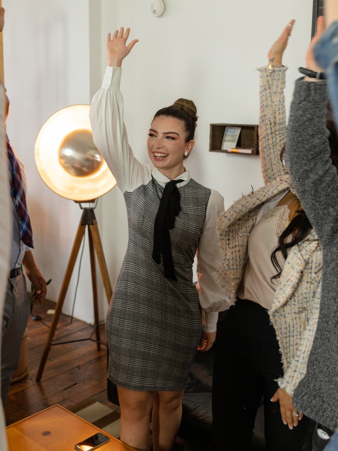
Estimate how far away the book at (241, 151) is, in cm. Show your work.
Edges: (227, 150), (252, 151)
Physical size ≈ 13.4 cm
Apparent size = √((252 - 227)² + (151 - 150)²) = 25 px
Focal length ≈ 520 px
Distance from the camera = focal length · physical size / apparent size = 520 · 13.4 / 25 = 278.7 cm
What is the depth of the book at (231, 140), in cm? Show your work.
Edges: (233, 126), (228, 150)
Physical size ≈ 13.4 cm
Apparent size = √((233 - 228)² + (150 - 126)²) = 25 px
Distance from the camera = focal length · physical size / apparent size = 520 · 13.4 / 25 = 278.7 cm
